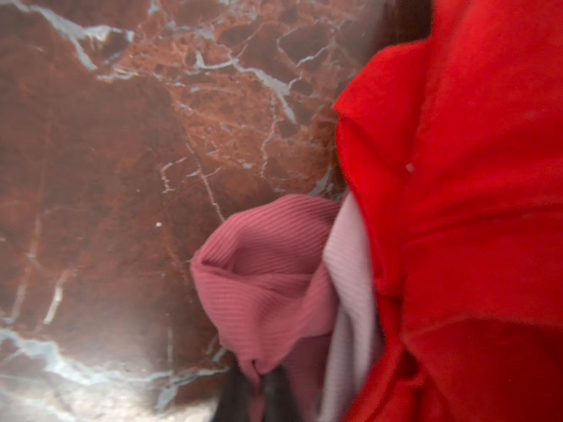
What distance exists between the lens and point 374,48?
0.421 feet

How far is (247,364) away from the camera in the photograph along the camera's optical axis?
74 millimetres

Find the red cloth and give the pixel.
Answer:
[491, 219]

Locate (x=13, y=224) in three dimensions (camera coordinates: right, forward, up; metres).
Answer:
(-0.104, 0.080, -0.005)

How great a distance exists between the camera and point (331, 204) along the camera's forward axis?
107mm

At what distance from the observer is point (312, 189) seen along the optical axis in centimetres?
11.5

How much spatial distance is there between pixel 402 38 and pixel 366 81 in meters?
0.055

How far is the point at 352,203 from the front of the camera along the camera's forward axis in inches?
3.72

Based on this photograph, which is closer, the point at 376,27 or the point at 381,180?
the point at 381,180

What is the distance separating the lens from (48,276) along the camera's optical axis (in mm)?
83

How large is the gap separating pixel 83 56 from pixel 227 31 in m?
0.062

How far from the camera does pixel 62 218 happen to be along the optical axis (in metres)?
0.085

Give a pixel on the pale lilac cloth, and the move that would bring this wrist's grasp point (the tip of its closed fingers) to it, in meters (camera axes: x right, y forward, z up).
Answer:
[350,278], offset (0.035, -0.011, 0.030)

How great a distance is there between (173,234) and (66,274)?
0.043 meters

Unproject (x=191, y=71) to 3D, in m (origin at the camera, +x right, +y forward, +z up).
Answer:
(-0.040, 0.102, 0.058)

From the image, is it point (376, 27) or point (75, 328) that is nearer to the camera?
point (75, 328)

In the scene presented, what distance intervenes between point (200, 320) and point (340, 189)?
0.280 feet

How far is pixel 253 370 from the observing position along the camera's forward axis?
0.074 m
